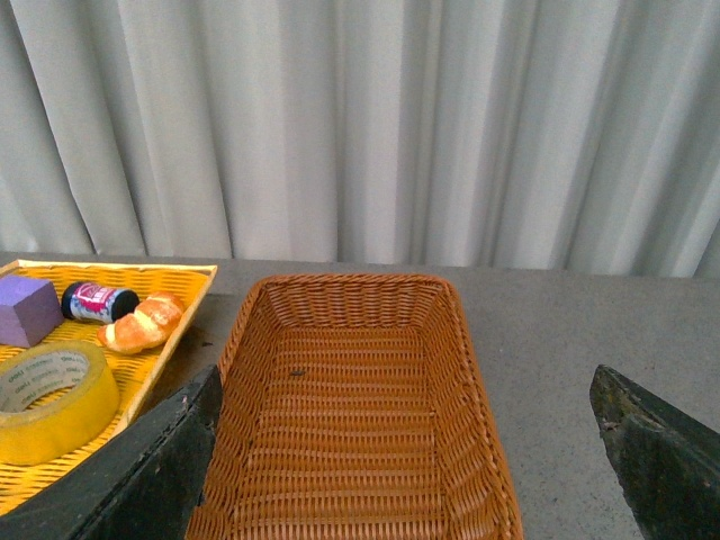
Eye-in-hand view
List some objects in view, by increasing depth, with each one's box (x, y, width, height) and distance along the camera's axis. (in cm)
- yellow tape roll: [0, 341, 119, 124]; 38.1 cm
- brown woven basket: [187, 274, 336, 266]; 44.3 cm
- yellow plastic basket: [0, 260, 217, 255]; 48.7 cm
- croissant: [98, 292, 86, 62]; 50.3 cm
- purple block: [0, 274, 63, 74]; 51.6 cm

